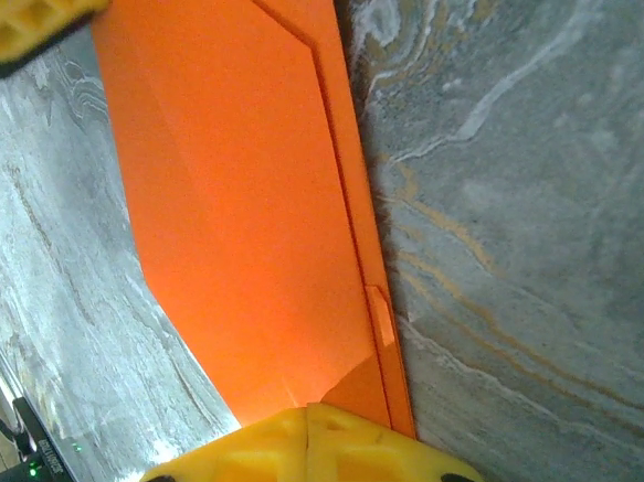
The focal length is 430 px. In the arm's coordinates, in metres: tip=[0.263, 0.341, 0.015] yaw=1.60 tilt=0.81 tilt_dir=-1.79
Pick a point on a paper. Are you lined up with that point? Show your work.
Paper: at (247, 200)
Spot straight below the gripper: (317, 423)
Offset right in the picture ≈ -0.017 m
Offset up in the picture ≈ 0.049 m
Picture right, in the arm's axes = (cos(yaw), sin(yaw)) = (cos(1.60), sin(1.60)) = (-0.029, 1.000)
Picture up, in the arm's axes = (-sin(yaw), cos(yaw)) = (-1.000, -0.029)
Move = offset right × picture right + offset up × picture up = -0.017 × (-0.029, 1.000) + 0.049 × (-1.000, -0.029) = (-0.049, -0.018) m
Target = tip + move = (0.263, 0.341) + (-0.049, -0.018) = (0.214, 0.323) m
Length of the move = √((-0.049)² + (-0.018)²) = 0.052 m
Lined up (within 0.02 m)? 0.052 ≥ 0.02, so no
